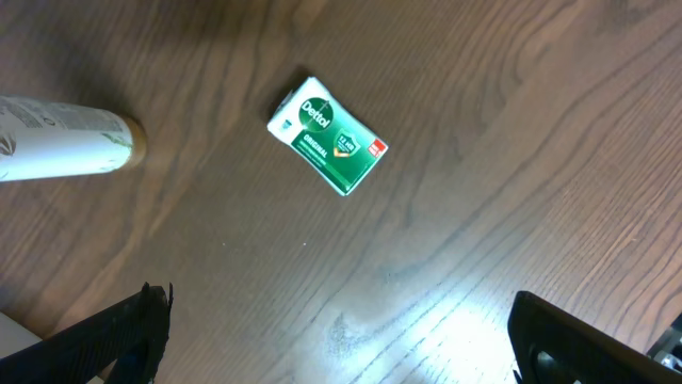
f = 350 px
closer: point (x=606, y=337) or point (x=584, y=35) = point (x=606, y=337)
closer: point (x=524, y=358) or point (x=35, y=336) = point (x=524, y=358)
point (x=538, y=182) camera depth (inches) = 12.5
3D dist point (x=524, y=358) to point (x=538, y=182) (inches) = 10.9
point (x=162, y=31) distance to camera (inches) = 11.5
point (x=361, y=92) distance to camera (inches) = 12.0
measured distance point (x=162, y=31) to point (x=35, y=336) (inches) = 11.6
